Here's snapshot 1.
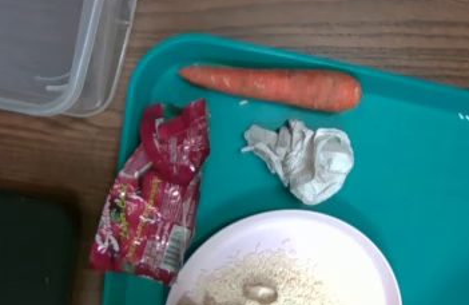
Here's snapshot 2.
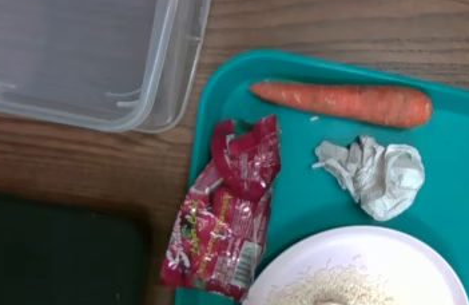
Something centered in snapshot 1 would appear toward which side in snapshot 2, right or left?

right

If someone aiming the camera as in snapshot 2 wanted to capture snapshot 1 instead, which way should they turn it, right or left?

right

